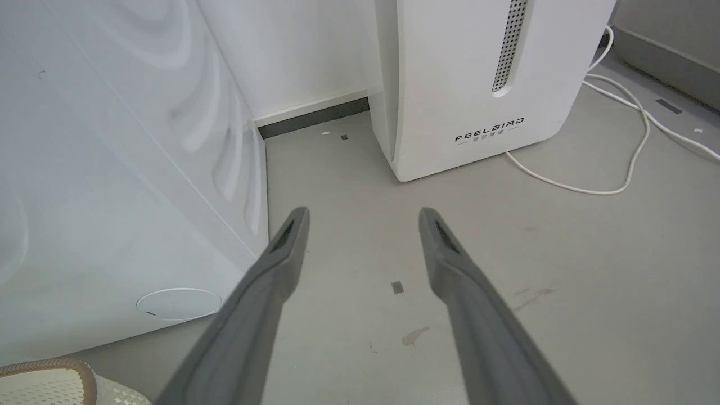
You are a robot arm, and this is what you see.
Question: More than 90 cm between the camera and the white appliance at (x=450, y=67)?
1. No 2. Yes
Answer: 1

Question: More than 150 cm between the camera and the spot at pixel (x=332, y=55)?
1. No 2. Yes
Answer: 1

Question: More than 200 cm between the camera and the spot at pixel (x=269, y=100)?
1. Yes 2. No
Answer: 2

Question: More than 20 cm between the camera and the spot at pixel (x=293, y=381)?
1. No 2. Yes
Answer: 2

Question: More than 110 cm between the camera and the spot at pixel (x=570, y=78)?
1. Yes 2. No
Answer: 2

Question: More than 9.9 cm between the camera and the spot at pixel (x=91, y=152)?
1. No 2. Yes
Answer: 2

